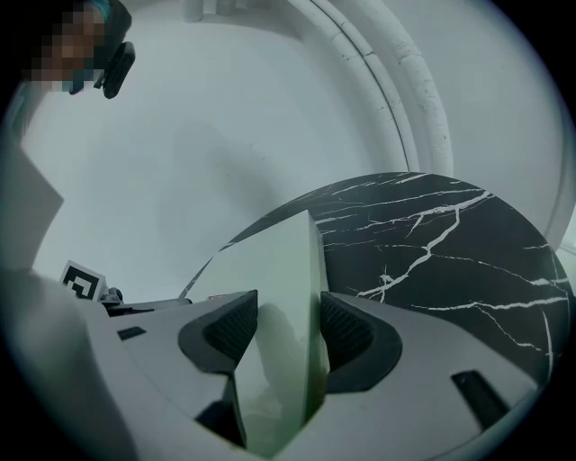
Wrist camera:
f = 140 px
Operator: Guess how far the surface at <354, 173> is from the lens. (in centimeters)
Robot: Around 70.1 cm
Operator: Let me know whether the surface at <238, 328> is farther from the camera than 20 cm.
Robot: No
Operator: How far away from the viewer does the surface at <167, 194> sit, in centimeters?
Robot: Around 42.6 cm
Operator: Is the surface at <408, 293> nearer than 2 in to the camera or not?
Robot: No
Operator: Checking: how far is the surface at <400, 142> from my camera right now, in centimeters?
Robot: Around 37.2 cm
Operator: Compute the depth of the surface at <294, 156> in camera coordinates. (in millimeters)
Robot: Around 570 mm
